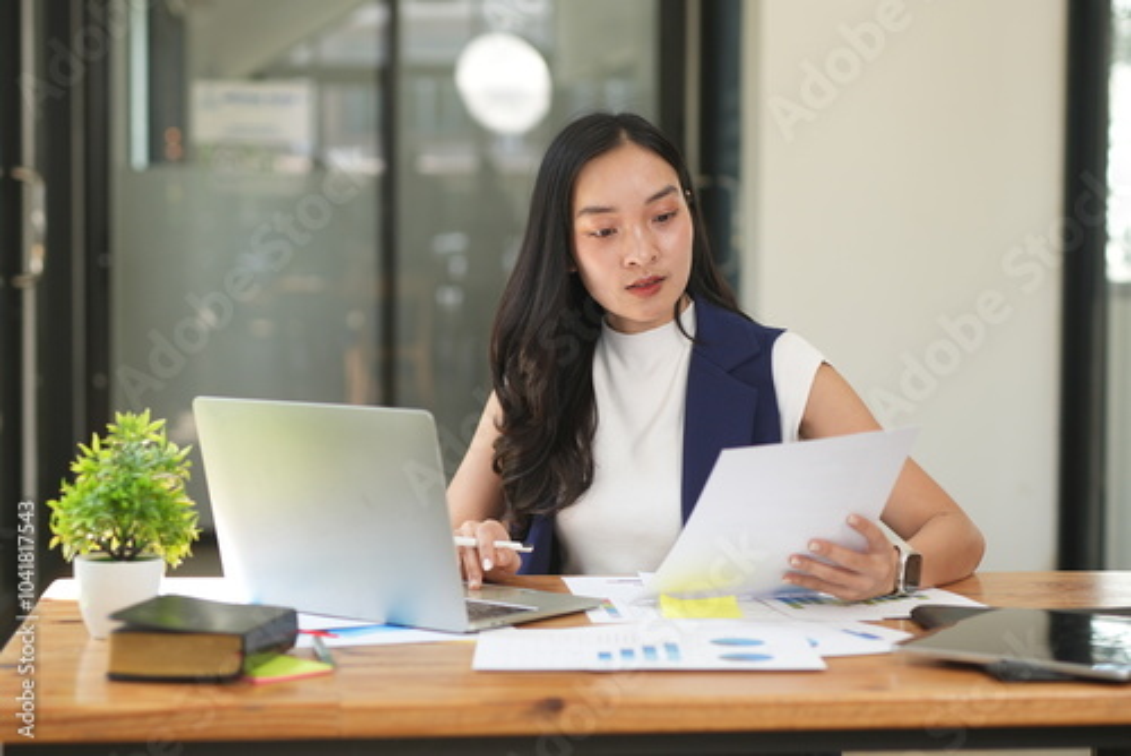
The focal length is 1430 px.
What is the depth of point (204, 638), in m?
1.314
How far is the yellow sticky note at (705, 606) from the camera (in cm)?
163.4
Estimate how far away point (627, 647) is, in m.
1.432
